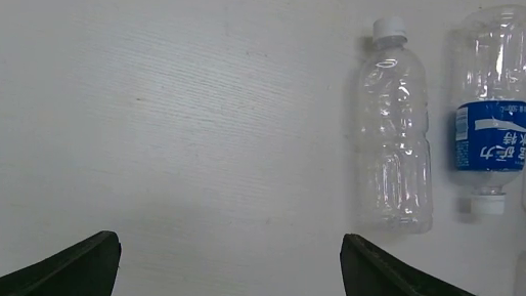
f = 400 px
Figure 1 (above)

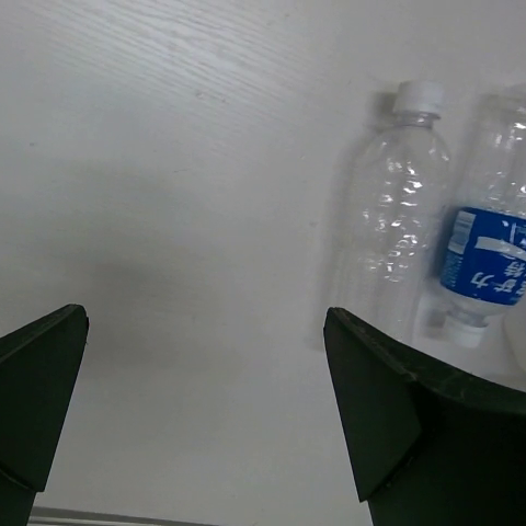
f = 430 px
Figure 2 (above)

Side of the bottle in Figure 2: right.
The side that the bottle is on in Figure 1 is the right.
